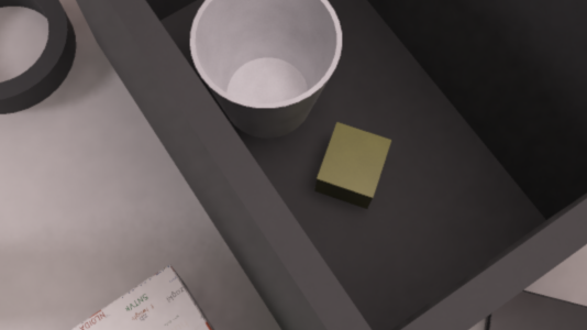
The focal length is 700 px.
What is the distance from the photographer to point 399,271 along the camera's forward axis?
0.46 metres

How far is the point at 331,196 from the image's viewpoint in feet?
1.56

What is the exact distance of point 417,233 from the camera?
1.547 feet

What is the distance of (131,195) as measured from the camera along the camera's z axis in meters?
0.48

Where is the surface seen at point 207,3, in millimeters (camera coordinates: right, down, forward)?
(-53, -99, 426)

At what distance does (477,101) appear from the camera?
467mm

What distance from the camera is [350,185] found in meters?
0.45

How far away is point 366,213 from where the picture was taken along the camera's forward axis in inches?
18.70

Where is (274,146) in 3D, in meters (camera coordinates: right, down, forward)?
(-0.013, -0.013, 0.489)

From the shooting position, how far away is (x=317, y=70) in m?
0.47

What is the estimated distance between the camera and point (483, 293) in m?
0.24
